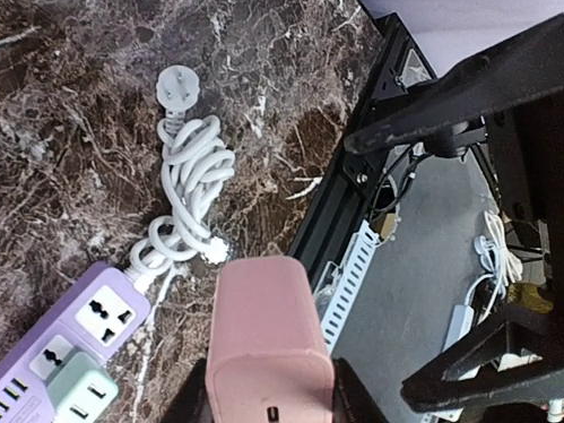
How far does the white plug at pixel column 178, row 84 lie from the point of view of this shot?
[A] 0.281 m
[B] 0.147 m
[A]
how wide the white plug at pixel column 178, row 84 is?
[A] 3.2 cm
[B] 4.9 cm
[A]
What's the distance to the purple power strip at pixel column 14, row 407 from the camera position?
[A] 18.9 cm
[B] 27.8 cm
[A]
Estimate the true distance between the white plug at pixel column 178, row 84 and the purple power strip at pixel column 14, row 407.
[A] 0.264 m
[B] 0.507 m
[A]
